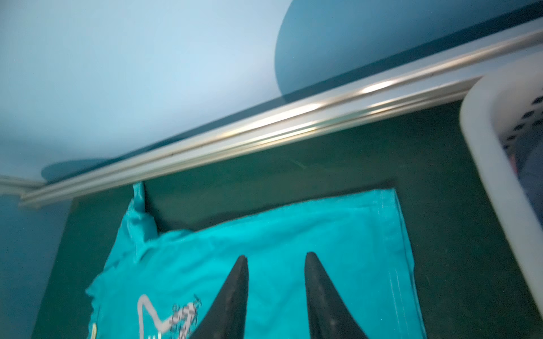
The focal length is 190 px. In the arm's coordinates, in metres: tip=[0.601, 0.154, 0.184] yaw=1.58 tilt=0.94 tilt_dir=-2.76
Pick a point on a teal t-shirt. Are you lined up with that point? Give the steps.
Teal t-shirt: at (153, 291)
Spot straight below the gripper: (331, 251)
Offset right in the picture ≈ -0.315 m
Offset up in the picture ≈ -0.064 m
Picture right, in the arm's axes = (cos(yaw), sin(yaw)) = (cos(1.58), sin(1.58)) = (-0.009, 1.000)
Picture up, in the arm's axes = (-sin(yaw), cos(yaw)) = (-1.000, -0.009)
Move = offset right × picture right + offset up × picture up = -0.315 × (-0.009, 1.000) + (-0.064) × (-1.000, -0.009) = (0.067, -0.314) m
New position = tip + move = (0.601, 0.154) + (0.067, -0.314) = (0.668, -0.160) m
Length of the move = √(0.067² + (-0.314)²) = 0.321 m
Lined up (within 0.02 m)? 0.321 ≥ 0.02, so no
